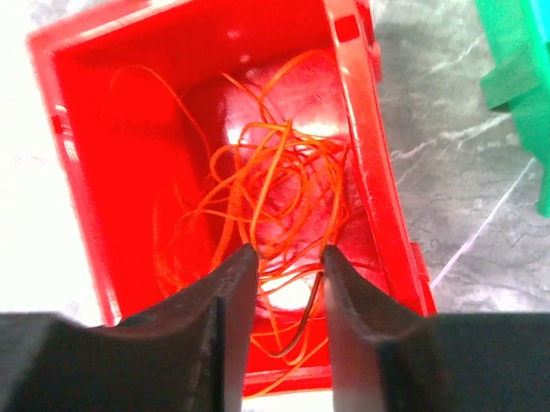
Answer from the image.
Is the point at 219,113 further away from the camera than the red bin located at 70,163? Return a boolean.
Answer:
true
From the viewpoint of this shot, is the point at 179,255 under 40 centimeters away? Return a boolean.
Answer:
true
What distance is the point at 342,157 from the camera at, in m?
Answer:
0.19
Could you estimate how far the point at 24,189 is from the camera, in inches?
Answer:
10
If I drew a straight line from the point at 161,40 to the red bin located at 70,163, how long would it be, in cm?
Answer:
6
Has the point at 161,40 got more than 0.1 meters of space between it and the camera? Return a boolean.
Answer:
true
